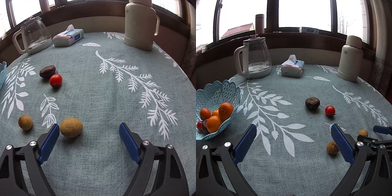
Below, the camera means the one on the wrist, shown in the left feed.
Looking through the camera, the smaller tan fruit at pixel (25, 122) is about 11 cm away.
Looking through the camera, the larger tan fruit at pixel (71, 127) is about 10 cm away.
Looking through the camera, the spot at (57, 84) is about 17 cm away.
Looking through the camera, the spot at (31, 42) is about 31 cm away.
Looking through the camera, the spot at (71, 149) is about 10 cm away.
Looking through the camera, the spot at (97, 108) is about 14 cm away.
